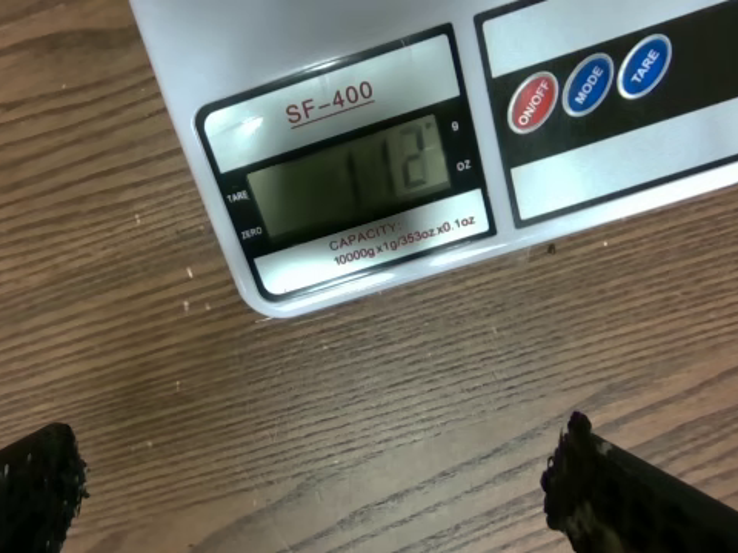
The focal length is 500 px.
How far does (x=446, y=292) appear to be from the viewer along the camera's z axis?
0.161m

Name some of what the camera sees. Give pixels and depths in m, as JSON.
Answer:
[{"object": "scale", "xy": [632, 154], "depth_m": 0.139}]

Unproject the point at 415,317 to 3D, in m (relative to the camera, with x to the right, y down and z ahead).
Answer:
(0.015, 0.013, 0.161)

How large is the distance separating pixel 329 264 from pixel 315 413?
0.056m

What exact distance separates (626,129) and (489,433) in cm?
10.2

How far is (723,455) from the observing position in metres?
0.178

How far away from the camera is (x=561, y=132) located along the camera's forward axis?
0.445ft

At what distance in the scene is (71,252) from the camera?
0.489ft

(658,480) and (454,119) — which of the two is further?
(454,119)

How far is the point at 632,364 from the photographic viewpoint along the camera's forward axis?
0.170 m

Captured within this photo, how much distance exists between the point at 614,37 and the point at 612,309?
3.17 inches

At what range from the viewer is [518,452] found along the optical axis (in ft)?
0.569

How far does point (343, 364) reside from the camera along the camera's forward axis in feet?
0.535

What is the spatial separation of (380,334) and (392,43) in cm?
8.5

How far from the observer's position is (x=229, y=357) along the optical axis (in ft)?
0.525

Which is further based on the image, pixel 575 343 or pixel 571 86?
pixel 575 343

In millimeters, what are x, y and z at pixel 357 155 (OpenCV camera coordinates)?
(-3, -32, 132)

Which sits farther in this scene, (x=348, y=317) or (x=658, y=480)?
(x=348, y=317)
